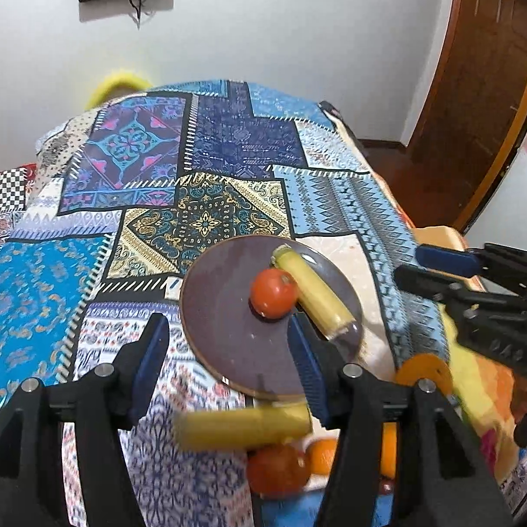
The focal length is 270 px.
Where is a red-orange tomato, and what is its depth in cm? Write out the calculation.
Pixel: (273, 292)
Endpoints: (254, 312), (290, 276)
Span in pixels = √((290 - 254)² + (312 - 276)²) = 51 px
Actual span ≈ 4.9 cm
Distance = focal length × actual span / span in pixels = 270 × 4.9 / 51 = 25.9 cm
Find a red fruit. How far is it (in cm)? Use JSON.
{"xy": [277, 470], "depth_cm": 13.7}
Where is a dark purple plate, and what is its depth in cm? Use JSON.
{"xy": [225, 318], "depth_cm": 25.6}
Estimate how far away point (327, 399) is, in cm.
6.6
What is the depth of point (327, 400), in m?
0.066
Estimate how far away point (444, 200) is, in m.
1.518
